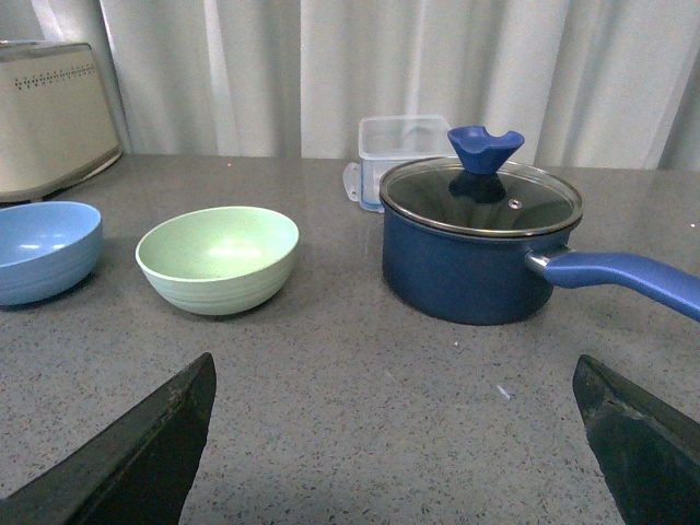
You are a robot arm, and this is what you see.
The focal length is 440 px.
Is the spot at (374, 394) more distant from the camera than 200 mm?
Yes.
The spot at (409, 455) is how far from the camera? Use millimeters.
252 mm.
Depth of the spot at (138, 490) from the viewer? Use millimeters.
70 mm.
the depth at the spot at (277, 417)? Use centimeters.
27.6 cm.
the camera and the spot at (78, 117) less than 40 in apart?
Yes.
